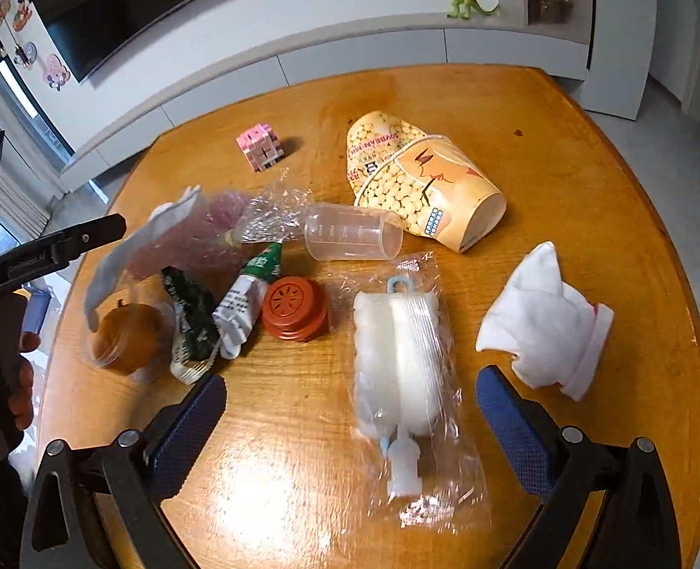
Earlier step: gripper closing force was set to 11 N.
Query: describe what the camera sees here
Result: A two-jaw gripper faces a wooden table scattered with household items and packaging, including cups, wrappers, a squeezed tube and a white cloth item.
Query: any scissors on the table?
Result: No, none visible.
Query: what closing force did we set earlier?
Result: 11 N
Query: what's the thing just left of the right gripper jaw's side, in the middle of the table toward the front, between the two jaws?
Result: It's a white padded item sealed in clear plastic packaging.
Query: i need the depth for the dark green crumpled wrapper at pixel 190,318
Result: 18.7 cm or so.
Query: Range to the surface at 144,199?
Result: 36.0 cm or so.
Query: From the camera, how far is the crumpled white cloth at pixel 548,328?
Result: That's 13.4 cm.
